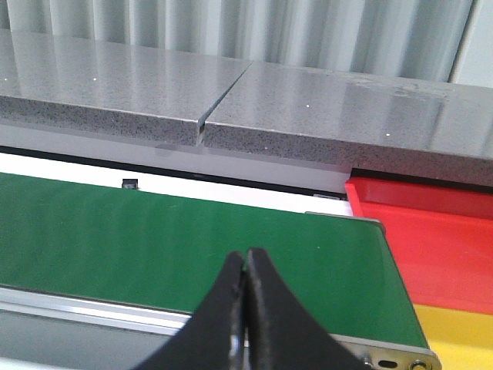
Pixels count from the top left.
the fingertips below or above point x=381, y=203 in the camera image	below
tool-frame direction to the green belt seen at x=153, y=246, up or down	down
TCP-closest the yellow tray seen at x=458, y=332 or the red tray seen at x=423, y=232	yellow tray
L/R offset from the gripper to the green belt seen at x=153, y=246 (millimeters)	78 to the left
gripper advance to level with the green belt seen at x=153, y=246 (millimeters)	171
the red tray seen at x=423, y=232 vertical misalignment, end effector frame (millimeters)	170 down
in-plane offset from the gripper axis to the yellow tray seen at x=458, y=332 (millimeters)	180 to the right, 171 down
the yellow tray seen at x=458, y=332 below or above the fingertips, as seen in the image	below
